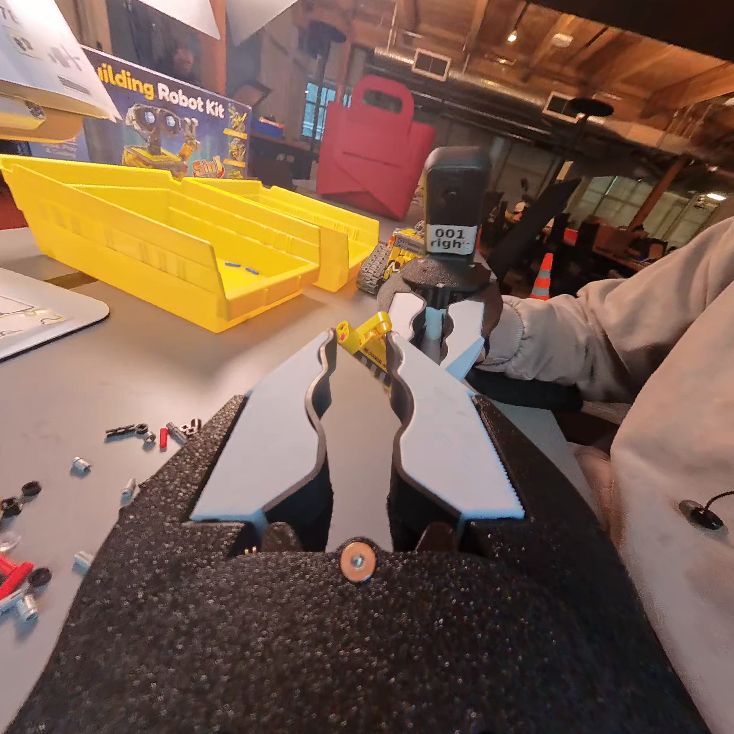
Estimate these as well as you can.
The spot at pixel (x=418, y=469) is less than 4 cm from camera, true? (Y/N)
N

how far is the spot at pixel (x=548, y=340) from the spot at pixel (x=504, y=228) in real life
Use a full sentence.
The distance separating the spot at pixel (x=504, y=228) and the spot at pixel (x=548, y=340) is roughly 508.1 cm.

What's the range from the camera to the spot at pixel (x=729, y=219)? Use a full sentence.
Looking through the camera, the spot at pixel (x=729, y=219) is about 31.0 cm away.

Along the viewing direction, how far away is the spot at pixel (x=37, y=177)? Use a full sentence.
Looking through the camera, the spot at pixel (x=37, y=177) is about 31.0 cm away.

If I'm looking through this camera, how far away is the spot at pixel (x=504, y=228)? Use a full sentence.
The depth of the spot at pixel (x=504, y=228) is 462.7 cm.

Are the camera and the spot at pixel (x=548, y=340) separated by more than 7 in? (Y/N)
Y

